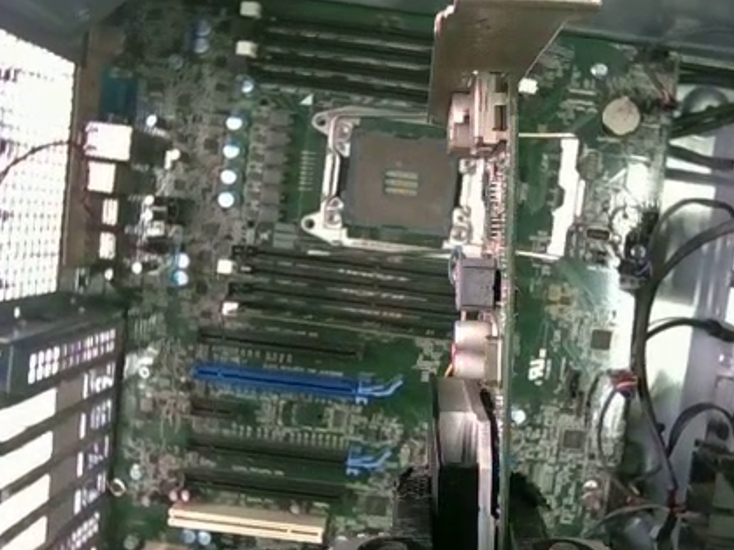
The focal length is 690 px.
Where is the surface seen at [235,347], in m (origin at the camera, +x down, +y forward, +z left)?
(0.040, 0.390, 0.072)

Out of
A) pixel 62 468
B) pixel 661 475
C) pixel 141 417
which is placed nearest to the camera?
pixel 62 468

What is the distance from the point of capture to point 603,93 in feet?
1.200

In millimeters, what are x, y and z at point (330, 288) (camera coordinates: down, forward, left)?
(7, 383, 19)

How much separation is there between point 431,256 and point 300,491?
0.151m

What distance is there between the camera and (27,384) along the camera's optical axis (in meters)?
0.302

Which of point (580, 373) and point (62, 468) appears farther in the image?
point (580, 373)

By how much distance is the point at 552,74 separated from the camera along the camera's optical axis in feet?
1.203

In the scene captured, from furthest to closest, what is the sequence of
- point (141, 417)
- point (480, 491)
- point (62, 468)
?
point (141, 417) > point (62, 468) > point (480, 491)

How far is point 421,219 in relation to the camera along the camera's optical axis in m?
0.376

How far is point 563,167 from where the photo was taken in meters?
0.325

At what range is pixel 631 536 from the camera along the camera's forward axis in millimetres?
378

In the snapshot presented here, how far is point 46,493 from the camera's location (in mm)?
332

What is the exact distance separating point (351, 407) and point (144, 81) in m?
0.210

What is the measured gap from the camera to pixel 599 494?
14.97 inches

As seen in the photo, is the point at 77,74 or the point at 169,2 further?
the point at 169,2

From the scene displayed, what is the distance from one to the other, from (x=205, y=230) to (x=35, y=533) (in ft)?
0.551

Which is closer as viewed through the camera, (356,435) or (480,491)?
(480,491)

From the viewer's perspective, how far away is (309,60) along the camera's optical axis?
0.376 meters

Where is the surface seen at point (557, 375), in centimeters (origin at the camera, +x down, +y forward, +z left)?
(5.7, 37.8, -10.7)

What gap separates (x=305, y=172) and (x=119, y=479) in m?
0.204

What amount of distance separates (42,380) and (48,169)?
0.098 metres

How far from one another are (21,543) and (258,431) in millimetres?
124
